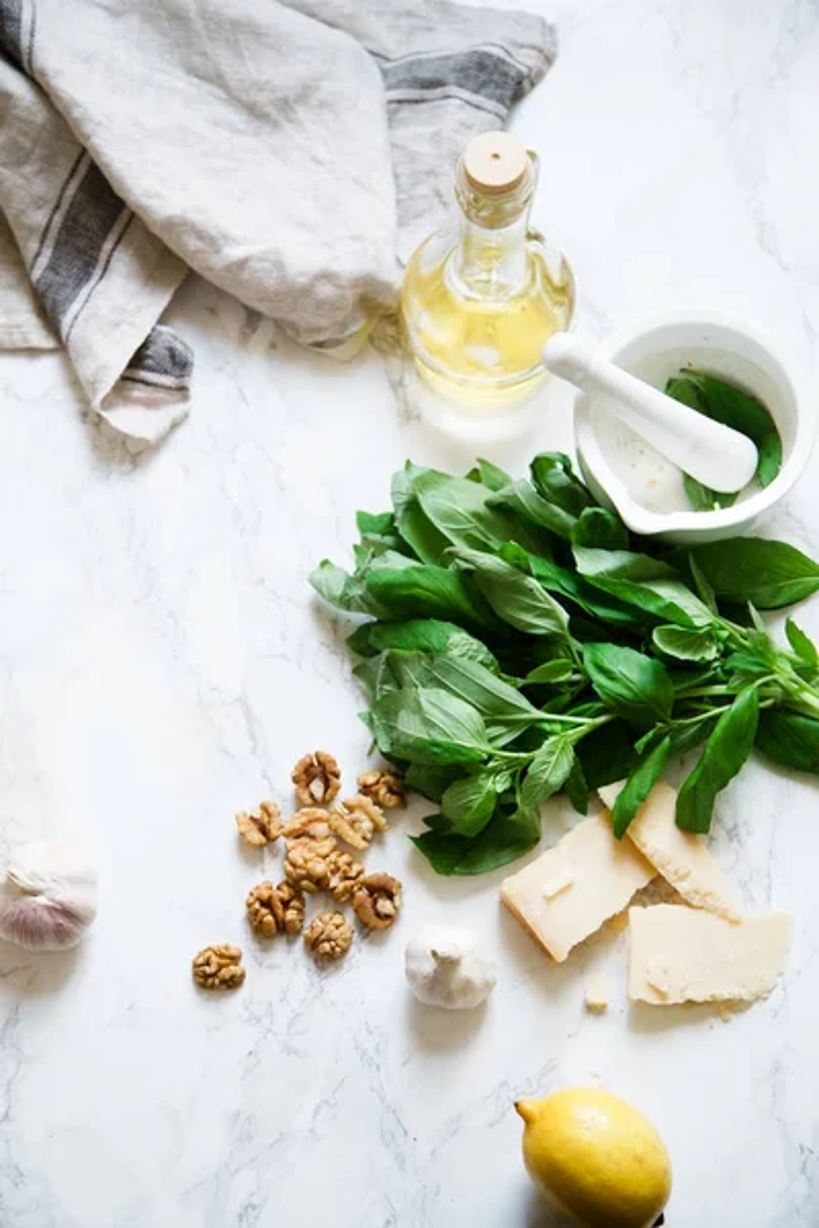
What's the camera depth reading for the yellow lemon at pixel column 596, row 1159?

I'd estimate 1.021 m.

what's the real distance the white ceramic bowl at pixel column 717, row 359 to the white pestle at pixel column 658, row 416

I get 0.065 m.

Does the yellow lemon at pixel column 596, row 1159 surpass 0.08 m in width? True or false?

false

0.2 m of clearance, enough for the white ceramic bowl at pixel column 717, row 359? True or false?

true

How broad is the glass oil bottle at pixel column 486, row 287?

Roughly 0.085 m.

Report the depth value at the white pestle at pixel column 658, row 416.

Somewhere near 1.069 m.

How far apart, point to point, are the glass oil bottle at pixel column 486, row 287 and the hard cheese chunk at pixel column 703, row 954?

They're about 0.342 m apart.

